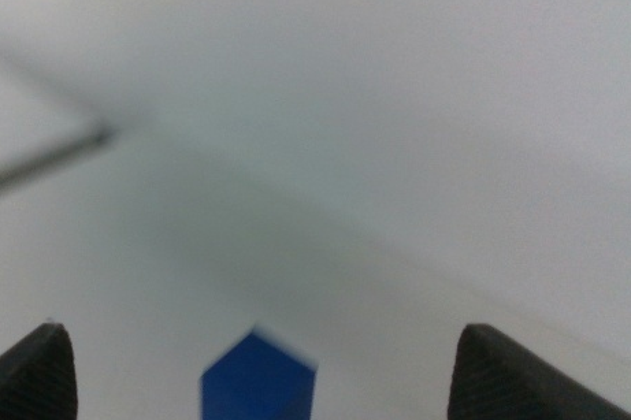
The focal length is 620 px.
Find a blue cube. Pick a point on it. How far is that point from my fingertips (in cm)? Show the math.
Where the fingertips would meet: at (266, 371), depth ≈ 11.9 cm
Blue cube: at (259, 393), depth ≈ 33.9 cm
Ahead = object depth - fingertip depth = 33.9 - 11.9 = 22.0 cm
Right of the fingertips ≈ 0.9 cm
Down from the fingertips ≈ 7.1 cm
Distance = √(ahead² + right² + down²) = √(22.0² + 0.9² + 7.1²) = 23.1 cm
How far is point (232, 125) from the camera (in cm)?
77.5
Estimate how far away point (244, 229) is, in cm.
70.7
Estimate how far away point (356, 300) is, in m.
0.618
